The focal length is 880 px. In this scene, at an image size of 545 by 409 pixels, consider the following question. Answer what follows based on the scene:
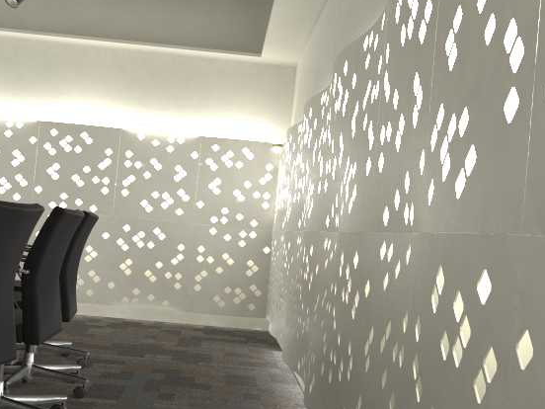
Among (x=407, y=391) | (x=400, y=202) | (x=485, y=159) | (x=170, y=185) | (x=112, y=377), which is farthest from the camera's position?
(x=170, y=185)

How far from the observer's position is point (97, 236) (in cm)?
643

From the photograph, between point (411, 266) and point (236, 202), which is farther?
point (236, 202)

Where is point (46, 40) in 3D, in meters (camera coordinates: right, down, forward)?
(-1.69, -1.22, 6.55)

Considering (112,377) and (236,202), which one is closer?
(112,377)

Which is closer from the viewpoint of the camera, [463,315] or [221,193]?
[463,315]

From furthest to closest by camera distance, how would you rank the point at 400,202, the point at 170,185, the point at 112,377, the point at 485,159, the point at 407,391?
the point at 170,185, the point at 112,377, the point at 400,202, the point at 407,391, the point at 485,159

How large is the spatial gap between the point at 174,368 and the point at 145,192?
2.24m

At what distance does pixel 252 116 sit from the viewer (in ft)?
21.9

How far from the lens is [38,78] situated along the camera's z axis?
6.58 m

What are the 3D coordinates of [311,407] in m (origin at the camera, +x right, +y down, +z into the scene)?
(0.14, 0.72, 3.09)

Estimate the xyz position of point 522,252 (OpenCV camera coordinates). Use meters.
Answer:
(0.33, 0.06, 1.15)

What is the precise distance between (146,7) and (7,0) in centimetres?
180

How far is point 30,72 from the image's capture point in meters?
6.57

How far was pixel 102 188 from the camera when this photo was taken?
6448 mm

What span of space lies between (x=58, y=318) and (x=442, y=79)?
1909 millimetres

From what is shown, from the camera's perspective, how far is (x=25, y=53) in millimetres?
6578

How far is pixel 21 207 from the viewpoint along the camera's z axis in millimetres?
2256

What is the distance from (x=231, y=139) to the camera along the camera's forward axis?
6487mm

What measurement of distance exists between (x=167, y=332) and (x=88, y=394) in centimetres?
235

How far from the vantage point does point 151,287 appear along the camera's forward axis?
646 centimetres

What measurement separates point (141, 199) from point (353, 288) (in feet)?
13.7

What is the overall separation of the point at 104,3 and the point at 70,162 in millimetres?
1245
